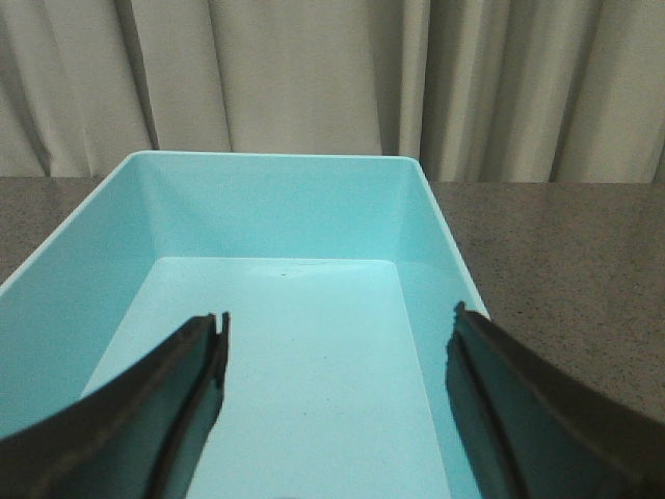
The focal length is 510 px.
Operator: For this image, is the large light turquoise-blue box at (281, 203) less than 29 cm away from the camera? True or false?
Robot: false
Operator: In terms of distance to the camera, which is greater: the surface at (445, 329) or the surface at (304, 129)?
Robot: the surface at (304, 129)
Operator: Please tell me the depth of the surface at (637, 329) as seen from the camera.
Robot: around 40.6 cm
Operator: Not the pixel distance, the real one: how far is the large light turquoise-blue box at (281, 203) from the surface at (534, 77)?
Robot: around 36.0 cm
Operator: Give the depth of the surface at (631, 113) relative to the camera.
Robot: around 61.6 cm
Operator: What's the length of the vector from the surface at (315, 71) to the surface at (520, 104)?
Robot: around 25.8 cm
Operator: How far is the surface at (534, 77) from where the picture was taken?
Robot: around 60.7 cm
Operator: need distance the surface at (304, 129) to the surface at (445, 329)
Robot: around 36.7 cm
